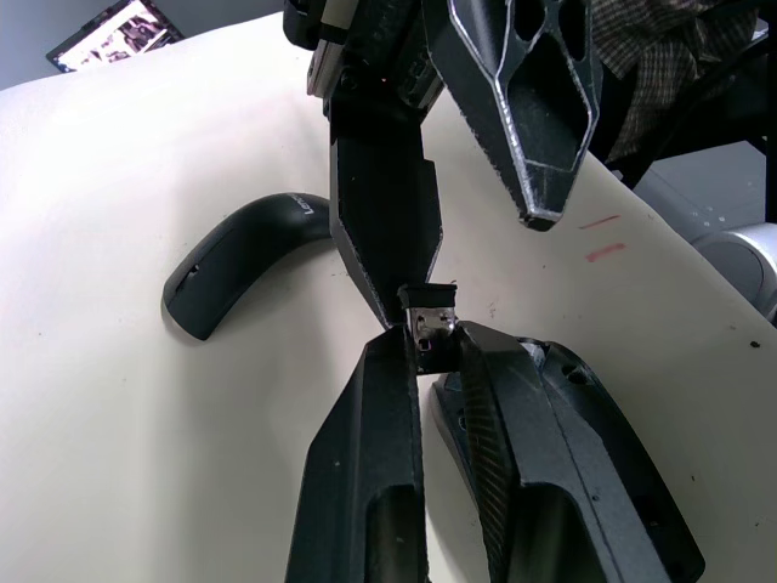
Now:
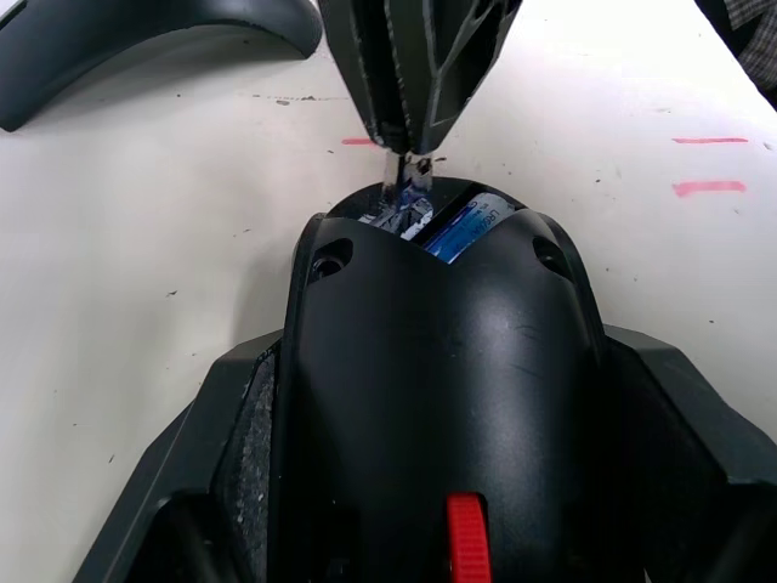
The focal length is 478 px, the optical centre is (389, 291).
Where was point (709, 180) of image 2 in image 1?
[604, 247]
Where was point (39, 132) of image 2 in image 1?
[219, 336]
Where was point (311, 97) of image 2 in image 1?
hidden
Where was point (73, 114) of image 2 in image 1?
[234, 318]
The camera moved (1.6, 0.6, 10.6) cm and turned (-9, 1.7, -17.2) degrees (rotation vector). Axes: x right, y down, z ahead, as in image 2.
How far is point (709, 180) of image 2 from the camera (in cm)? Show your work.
Match in image 1: (604, 247)
Lens distortion: small
Without the rotation = (604, 247) rotated by (9, -1.7, 17.2) degrees = (605, 236)
Parallax in x = 605 − 709 = -104 px
Pixels from centre = 605 − 389 = 216 px
Depth = (focal length × move right − pixels from centre × move ahead) ÷ parallax = (478 × 1.6 − 216 × 10.6) ÷ (-104) = (764.8 − 2289.6) ÷ (-104) = -1524.8 ÷ (-104) = 14.7 cm
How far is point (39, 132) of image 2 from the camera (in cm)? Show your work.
Match in image 1: (219, 336)
Lens distortion: small
Without the rotation = (219, 336) rotated by (9, -1.7, 17.2) degrees = (207, 207)
Parallax in x = 207 − 39 = 168 px
Pixels from centre = 207 − 389 = -182 px
Depth = (focal length × move right − pixels from centre × move ahead) ÷ parallax = (478 × 1.6 − (-182) × 10.6) ÷ 168 = (764.8 − (-1929.2)) ÷ 168 = 2694 ÷ 168 = 16.0 cm
